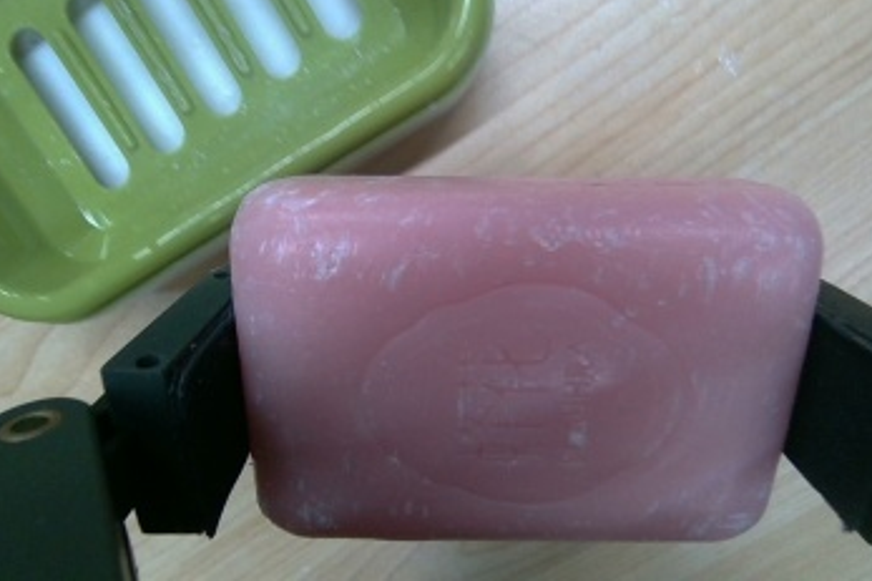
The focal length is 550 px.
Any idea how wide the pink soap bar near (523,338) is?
1.8 in

